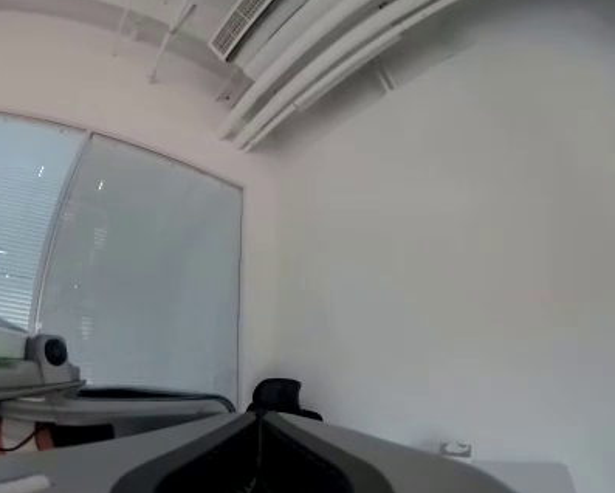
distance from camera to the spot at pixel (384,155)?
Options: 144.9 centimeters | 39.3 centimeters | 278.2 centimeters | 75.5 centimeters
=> 144.9 centimeters
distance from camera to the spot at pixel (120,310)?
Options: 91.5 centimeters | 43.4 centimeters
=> 91.5 centimeters
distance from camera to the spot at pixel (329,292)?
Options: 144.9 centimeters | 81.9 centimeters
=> 144.9 centimeters
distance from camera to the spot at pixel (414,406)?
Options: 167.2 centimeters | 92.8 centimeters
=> 92.8 centimeters
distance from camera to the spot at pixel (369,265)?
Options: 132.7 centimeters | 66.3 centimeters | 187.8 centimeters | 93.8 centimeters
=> 132.7 centimeters
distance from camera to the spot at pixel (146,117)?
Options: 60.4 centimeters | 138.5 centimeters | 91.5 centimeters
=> 138.5 centimeters
